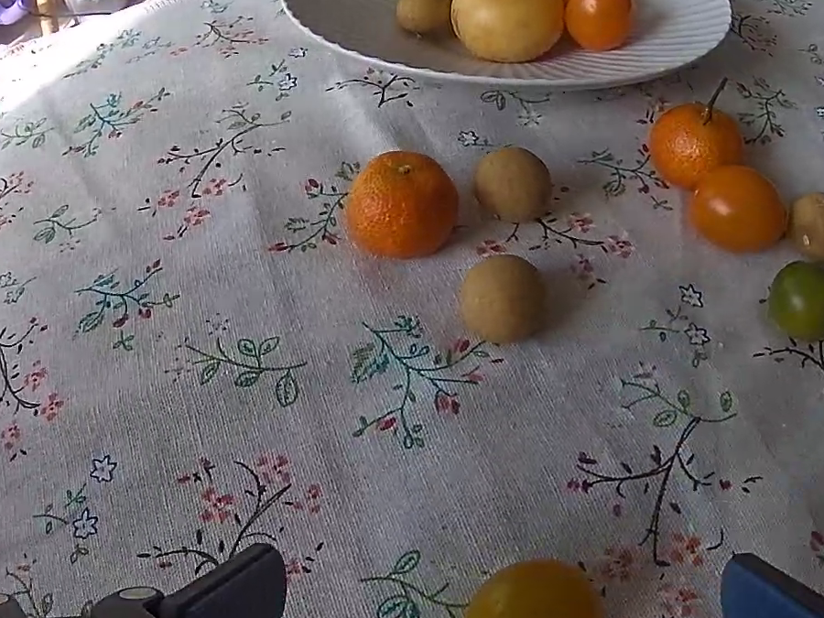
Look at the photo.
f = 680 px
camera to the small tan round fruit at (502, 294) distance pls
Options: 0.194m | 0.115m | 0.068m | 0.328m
0.194m

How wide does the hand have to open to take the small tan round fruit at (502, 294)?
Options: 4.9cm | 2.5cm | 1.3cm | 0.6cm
2.5cm

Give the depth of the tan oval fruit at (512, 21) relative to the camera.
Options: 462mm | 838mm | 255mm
255mm

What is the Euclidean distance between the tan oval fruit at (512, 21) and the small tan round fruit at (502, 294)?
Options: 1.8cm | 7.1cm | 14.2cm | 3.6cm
14.2cm

